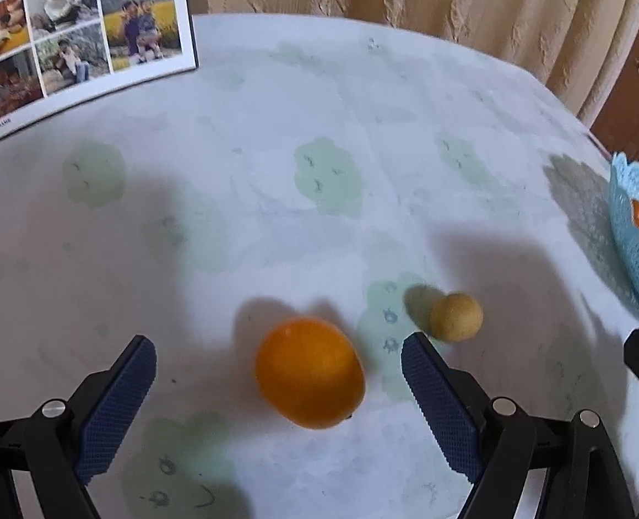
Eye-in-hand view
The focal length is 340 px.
Work out how far pixel (444, 482) is from the camera's viewpoint.
a. 4.7 in
b. 9.9 in
c. 2.2 in
d. 1.1 in
Answer: a
Work out how far pixel (341, 309) is from the camera's viewpoint.
a. 6.2 in
b. 4.2 in
c. 1.9 in
d. 2.9 in
Answer: a
Work out how far pixel (540, 136) is from the camera's viewpoint.
a. 8.0 in
b. 12.7 in
Answer: b
Work out how far pixel (431, 454) is from the camera's viewpoint.
a. 5.0 in
b. 7.0 in
Answer: a
Work out how far pixel (34, 162) is from the camera's viewpoint.
a. 4.9 in
b. 3.4 in
c. 6.9 in
d. 9.9 in
Answer: c
Work out how far pixel (200, 81) is from the camera's viewpoint.
a. 16.9 in
b. 10.1 in
Answer: b
From the viewpoint of this shot, is pixel (524, 372) under 3.5 in away?
a. No
b. Yes
Answer: a
